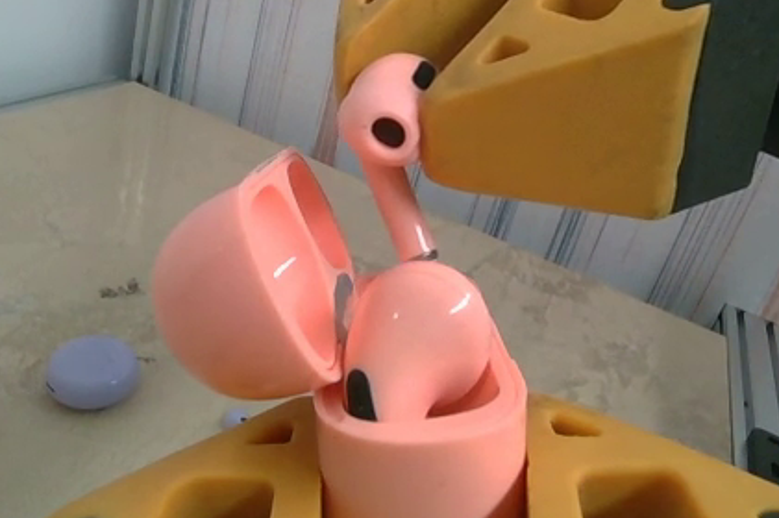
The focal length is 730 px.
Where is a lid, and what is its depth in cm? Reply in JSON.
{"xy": [241, 283], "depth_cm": 6.4}
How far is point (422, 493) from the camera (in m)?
0.065
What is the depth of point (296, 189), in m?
0.090
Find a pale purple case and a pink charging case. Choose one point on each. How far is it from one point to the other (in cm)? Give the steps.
Pale purple case: pixel (93, 372), depth ≈ 40.7 cm
Pink charging case: pixel (419, 515), depth ≈ 6.5 cm
Difference across the image ≈ 20.0 cm
Depth difference = 40.7 − 6.5 = 34.2 cm
Total distance = √(difference across the image² + depth difference²) = √(20.0² + 34.2²) = 39.6 cm
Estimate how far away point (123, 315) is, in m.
0.487
